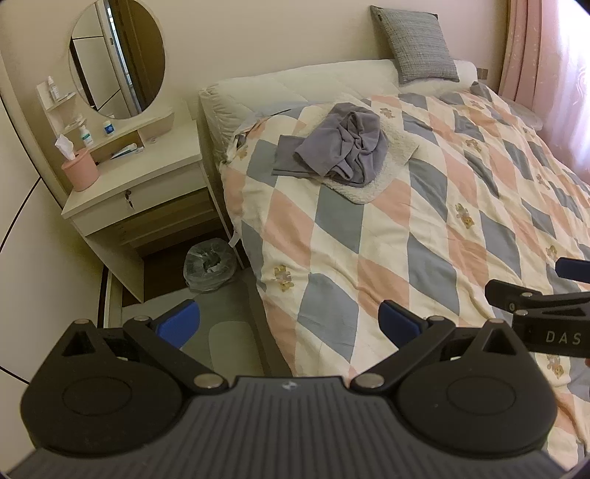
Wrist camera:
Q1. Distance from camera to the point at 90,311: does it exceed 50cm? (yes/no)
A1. yes

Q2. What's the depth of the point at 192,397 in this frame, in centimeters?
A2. 5.3

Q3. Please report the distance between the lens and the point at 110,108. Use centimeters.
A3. 177.1

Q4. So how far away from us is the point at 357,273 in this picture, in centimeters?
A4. 59.8

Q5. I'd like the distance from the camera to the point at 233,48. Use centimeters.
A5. 92.2

